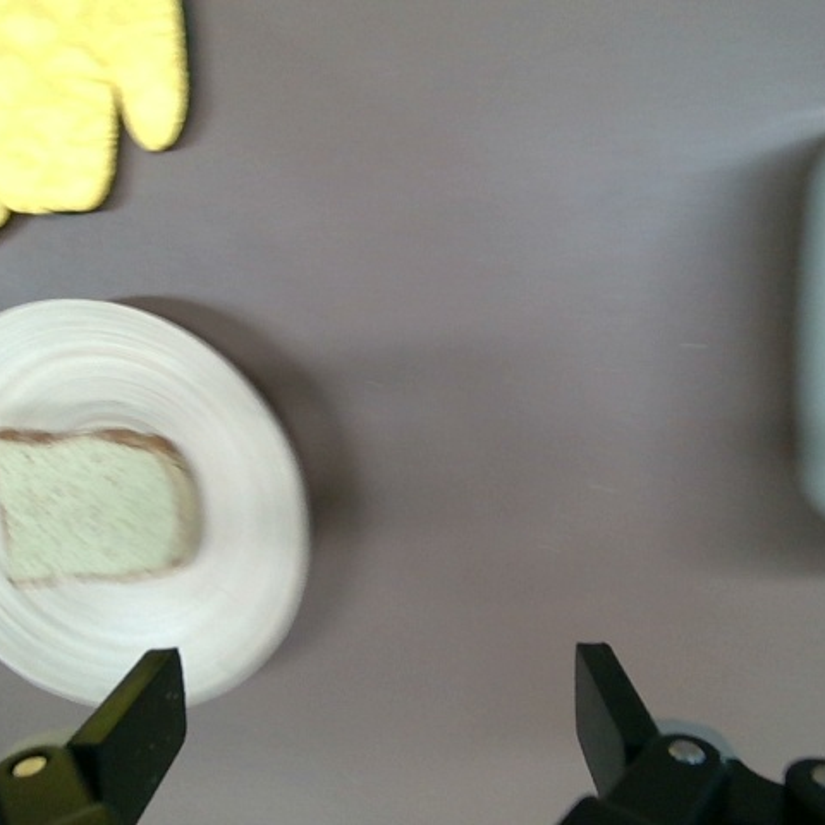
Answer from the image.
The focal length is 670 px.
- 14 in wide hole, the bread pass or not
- Yes
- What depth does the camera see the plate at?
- About 17.6 in.
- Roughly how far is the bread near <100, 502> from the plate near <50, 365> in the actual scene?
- They're about 3.9 in apart.
